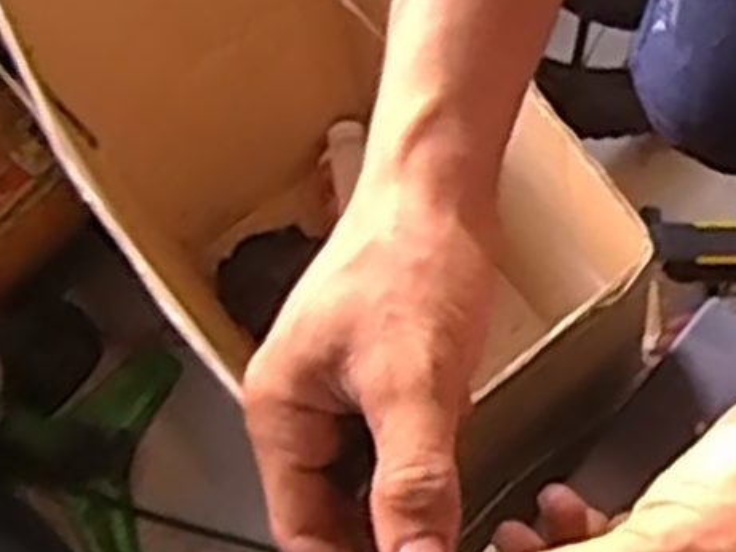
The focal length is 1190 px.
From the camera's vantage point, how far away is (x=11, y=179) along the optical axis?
1111 millimetres

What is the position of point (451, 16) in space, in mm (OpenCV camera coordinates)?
(28, -83, 382)

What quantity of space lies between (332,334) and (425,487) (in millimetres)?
56

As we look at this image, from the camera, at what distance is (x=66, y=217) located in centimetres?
118.3

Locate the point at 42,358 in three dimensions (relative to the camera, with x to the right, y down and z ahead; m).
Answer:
(-0.329, 0.086, 1.287)

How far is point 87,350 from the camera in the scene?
1337mm

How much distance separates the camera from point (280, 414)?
1.224 feet

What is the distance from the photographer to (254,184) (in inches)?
50.92

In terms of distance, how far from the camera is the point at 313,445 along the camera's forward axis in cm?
37.7

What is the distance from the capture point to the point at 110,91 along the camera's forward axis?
1.068 metres

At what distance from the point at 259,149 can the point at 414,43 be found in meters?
0.885

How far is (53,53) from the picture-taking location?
3.234ft

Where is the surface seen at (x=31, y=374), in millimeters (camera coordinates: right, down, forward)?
(-339, 102, 1281)

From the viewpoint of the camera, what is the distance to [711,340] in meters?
0.835

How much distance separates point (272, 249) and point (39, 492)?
33.8 centimetres
